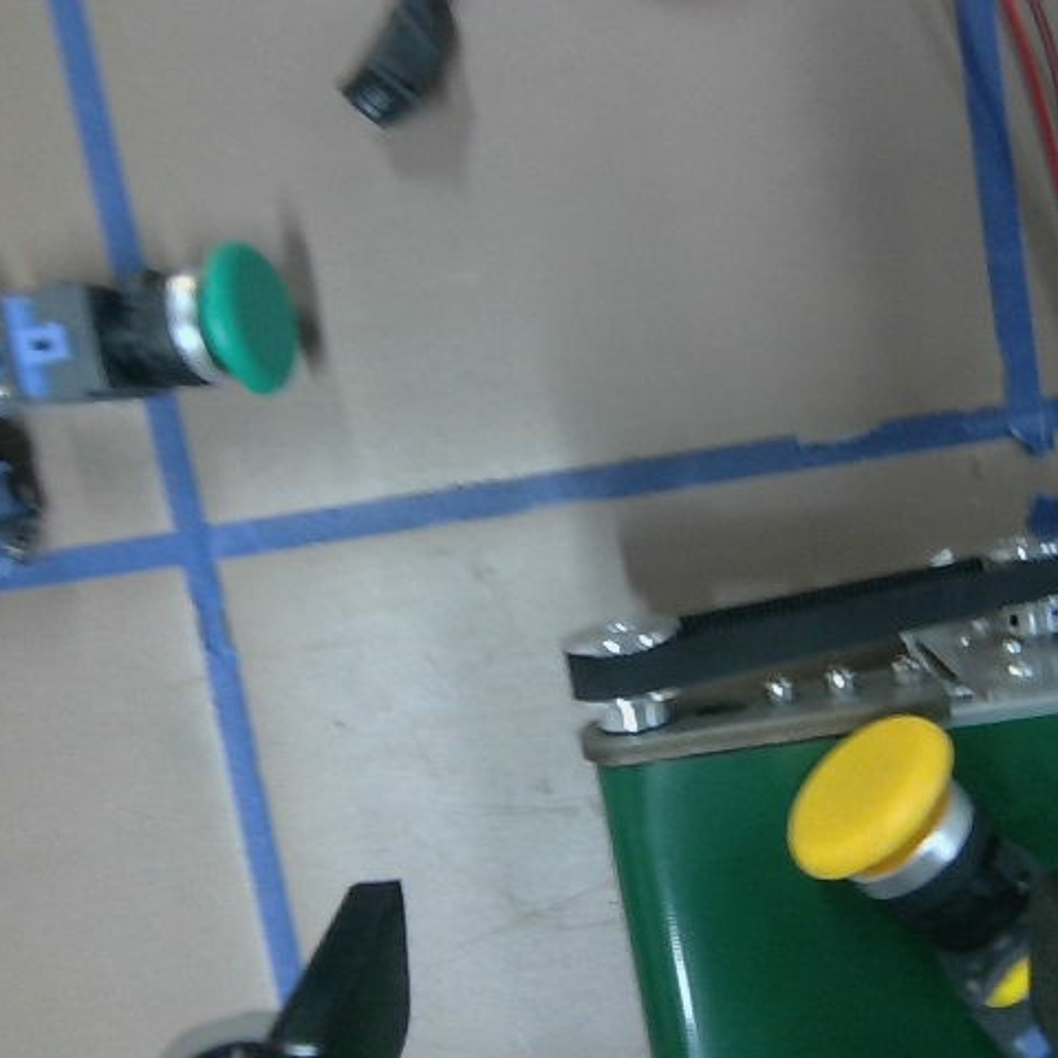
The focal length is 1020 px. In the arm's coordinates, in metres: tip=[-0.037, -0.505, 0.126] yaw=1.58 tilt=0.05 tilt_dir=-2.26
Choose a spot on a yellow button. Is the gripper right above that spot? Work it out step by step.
Yellow button: at (871, 799)
Going straight down, the gripper lands at: (699, 771)
Offset right in the picture ≈ 0.035 m
Offset up in the picture ≈ -0.001 m
Picture right, in the arm's axes = (cos(yaw), sin(yaw)) = (cos(1.58), sin(1.58)) = (-0.009, 1.000)
Picture up, in the arm's axes = (-sin(yaw), cos(yaw)) = (-1.000, -0.009)
Move = offset right × picture right + offset up × picture up = 0.035 × (-0.009, 1.000) + (-0.001) × (-1.000, -0.009) = (0.001, 0.035) m
New position = tip + move = (-0.037, -0.505) + (0.001, 0.035) = (-0.036, -0.470) m
Length of the move = √(0.001² + 0.035²) = 0.035 m
Lined up (within 0.02 m)? 0.035 ≥ 0.02, so no
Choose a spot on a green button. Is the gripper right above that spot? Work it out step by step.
Green button: at (243, 303)
Going straight down, the gripper lands at: (699, 771)
Offset right in the picture ≈ -0.111 m
Offset up in the picture ≈ 0.109 m
Picture right, in the arm's axes = (cos(yaw), sin(yaw)) = (cos(1.58), sin(1.58)) = (-0.009, 1.000)
Picture up, in the arm's axes = (-sin(yaw), cos(yaw)) = (-1.000, -0.009)
Move = offset right × picture right + offset up × picture up = -0.111 × (-0.009, 1.000) + 0.109 × (-1.000, -0.009) = (-0.108, -0.112) m
New position = tip + move = (-0.037, -0.505) + (-0.108, -0.112) = (-0.145, -0.617) m
Length of the move = √((-0.108)² + (-0.112)²) = 0.156 m
Lined up (within 0.02 m)? 0.156 ≥ 0.02, so no
